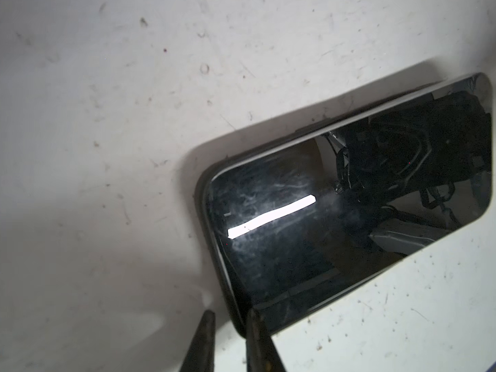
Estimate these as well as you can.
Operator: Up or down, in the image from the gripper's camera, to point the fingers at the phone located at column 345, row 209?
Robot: up
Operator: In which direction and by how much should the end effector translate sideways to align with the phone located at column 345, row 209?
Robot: 5.2 centimeters right
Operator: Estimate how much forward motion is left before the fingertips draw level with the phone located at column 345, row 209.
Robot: 2.5 centimeters
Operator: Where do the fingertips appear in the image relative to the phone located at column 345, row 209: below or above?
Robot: below
